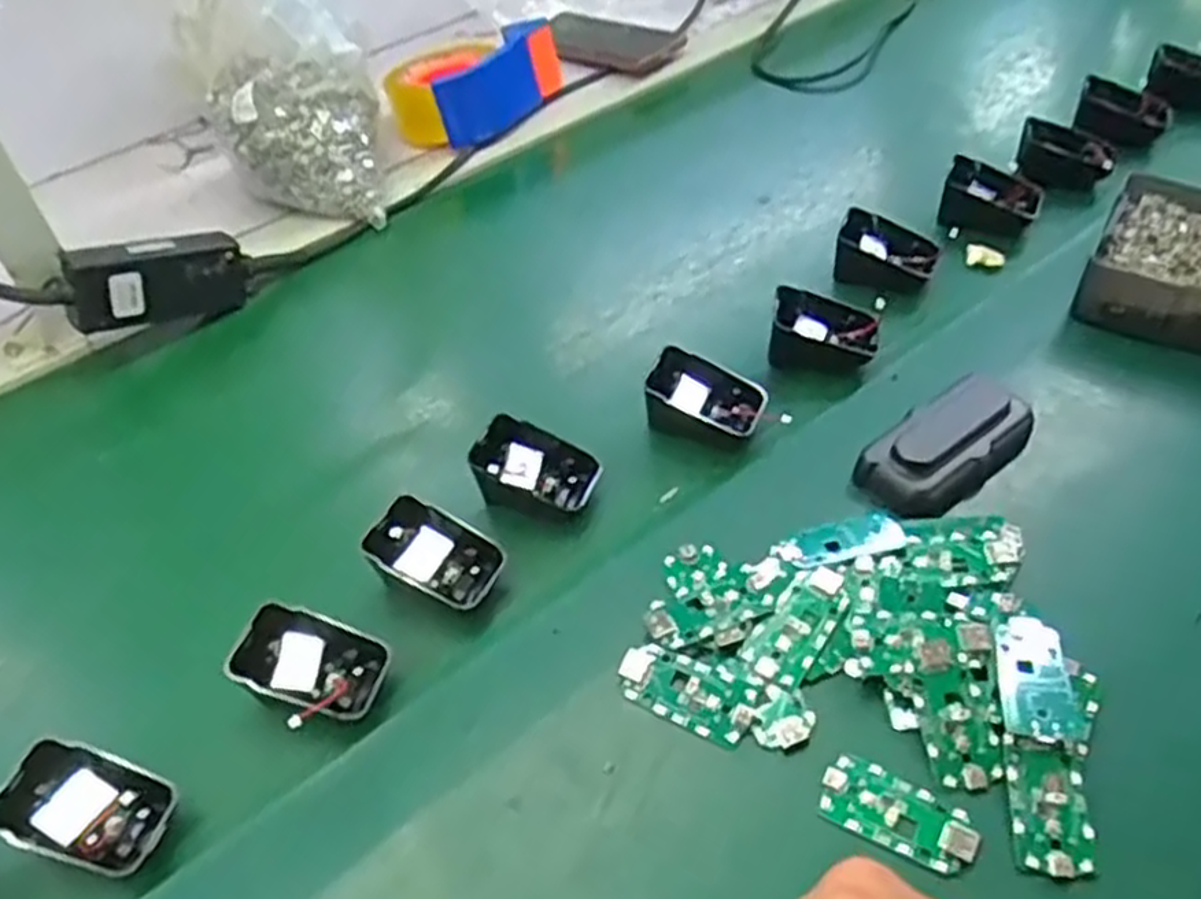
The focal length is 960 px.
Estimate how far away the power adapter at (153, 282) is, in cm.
66.4
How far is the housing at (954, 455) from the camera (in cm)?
53.5
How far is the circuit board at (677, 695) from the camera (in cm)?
44.9
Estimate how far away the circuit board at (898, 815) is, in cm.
41.0
